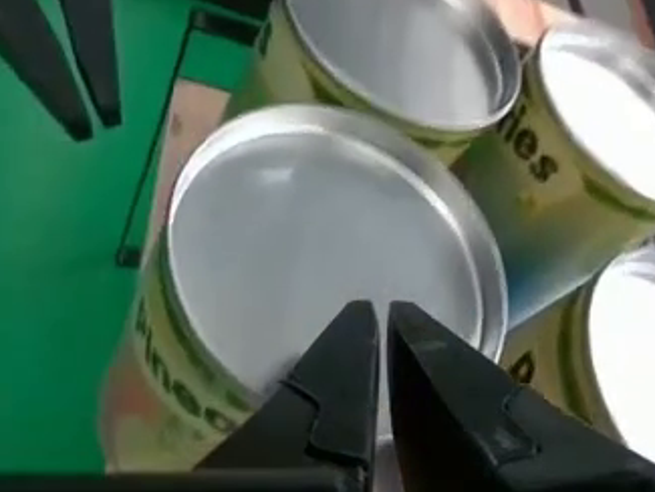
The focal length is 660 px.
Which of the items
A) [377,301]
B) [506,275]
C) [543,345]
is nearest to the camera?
[377,301]

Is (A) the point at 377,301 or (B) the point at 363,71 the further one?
(B) the point at 363,71

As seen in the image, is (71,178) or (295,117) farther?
(71,178)

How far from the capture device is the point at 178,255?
0.362 feet

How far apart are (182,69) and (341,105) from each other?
1.072 feet

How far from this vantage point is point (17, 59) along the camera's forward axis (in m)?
0.116

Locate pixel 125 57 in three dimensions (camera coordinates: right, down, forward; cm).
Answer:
(-13.4, -12.5, 43.2)

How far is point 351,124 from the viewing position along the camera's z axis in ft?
0.440

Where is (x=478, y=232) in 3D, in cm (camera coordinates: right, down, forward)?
(3.1, -0.3, 13.3)

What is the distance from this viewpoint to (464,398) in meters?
0.072

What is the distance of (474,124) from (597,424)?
0.071 metres

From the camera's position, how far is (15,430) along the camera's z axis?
304mm

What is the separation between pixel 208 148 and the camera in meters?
0.119

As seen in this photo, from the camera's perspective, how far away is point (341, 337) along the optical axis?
89 mm

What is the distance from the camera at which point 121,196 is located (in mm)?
383

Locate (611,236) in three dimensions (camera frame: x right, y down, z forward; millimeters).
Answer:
(80, -3, 184)

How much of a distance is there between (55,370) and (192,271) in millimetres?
247

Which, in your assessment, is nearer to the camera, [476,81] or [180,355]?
[180,355]

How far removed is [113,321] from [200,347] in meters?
0.259

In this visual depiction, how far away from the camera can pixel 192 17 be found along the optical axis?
0.458 meters

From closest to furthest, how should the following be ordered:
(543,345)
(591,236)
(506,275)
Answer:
(543,345), (591,236), (506,275)

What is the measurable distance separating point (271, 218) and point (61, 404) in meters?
0.243
